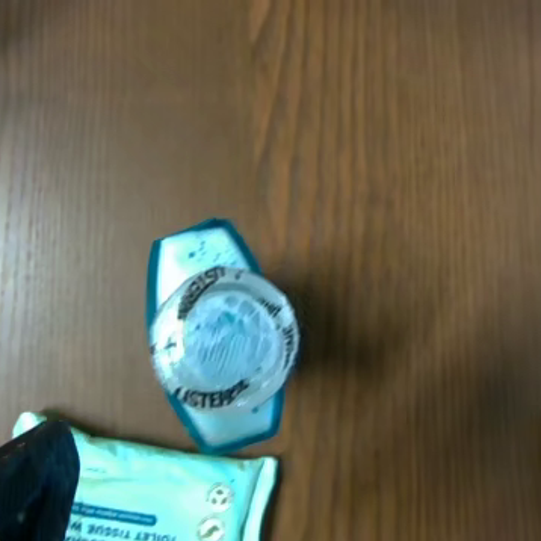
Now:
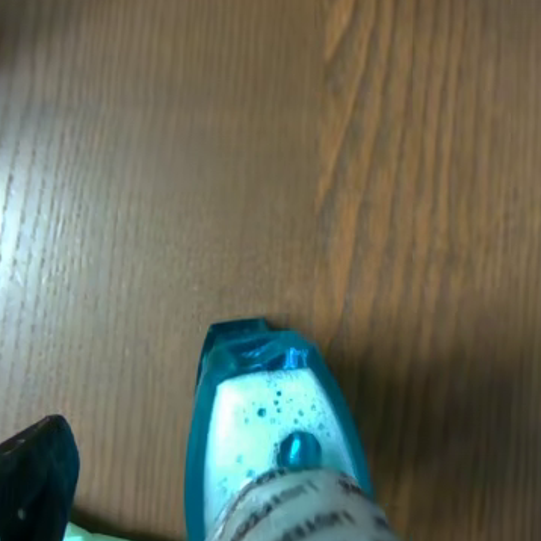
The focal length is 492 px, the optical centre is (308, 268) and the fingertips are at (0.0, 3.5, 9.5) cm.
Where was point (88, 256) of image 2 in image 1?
[68, 217]
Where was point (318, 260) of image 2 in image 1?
[260, 208]
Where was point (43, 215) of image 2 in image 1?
[27, 186]
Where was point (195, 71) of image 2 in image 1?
[143, 60]
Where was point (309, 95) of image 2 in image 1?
[240, 72]
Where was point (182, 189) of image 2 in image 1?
[141, 157]
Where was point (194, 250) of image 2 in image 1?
[156, 206]
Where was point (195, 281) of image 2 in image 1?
[159, 231]
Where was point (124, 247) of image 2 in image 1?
[98, 208]
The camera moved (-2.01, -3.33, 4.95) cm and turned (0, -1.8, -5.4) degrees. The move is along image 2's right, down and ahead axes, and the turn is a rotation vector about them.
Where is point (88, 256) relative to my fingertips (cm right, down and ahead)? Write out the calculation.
In image 1: (68, 217)
Lens distortion: small
Corrected for the turn = (68, 217) rotated by (0, 1.8, 5.4) degrees = (93, 196)
Shift in y = 196 - 256 = -60 px
Pixels from centre = 196 - 268 = -72 px
Depth = (focal length * move down - pixels from centre * move ahead) / shift = (492 * (-3.33) - (-72) * 4.95) / (-60) = (-1638.36 - (-356.4)) / (-60) = -1281.96 / (-60) = 21.4 cm
Right of the camera = (x - centre x) * depth / focal length = (88 - 308) * 21.4 / 492 = -9.6 cm
Down from the camera = (y - centre y) * depth / focal length = (256 - 268) * 21.4 / 492 = -0.5 cm
From the fingertips = (right, down, depth) - fingertips = (-9.6, -0.5, 21.4) - (0.0, 3.5, 9.5) = (-9.6, -4.0, 11.9) cm
Between the fingers? no
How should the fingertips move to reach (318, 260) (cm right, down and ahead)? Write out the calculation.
In image 1: (260, 208)
Lens distortion: small
Corrected for the turn = (260, 208) rotated by (0, 1.8, 5.4) degrees = (281, 205)
Shift in y = 205 - 260 = -55 px
Pixels from centre = 205 - 268 = -63 px
Depth = (focal length * move down - pixels from centre * move ahead) / shift = (492 * (-3.33) - (-63) * 4.95) / (-55) = (-1638.36 - (-311.85)) / (-55) = -1326.51 / (-55) = 24.1 cm
Right of the camera = (x - centre x) * depth / focal length = (318 - 308) * 24.1 / 492 = 0.5 cm
Down from the camera = (y - centre y) * depth / focal length = (260 - 268) * 24.1 / 492 = -0.4 cm
From the fingertips = (right, down, depth) - fingertips = (0.5, -0.4, 24.1) - (0.0, 3.5, 9.5) = (0.5, -3.9, 14.6) cm
Between the fingers? no
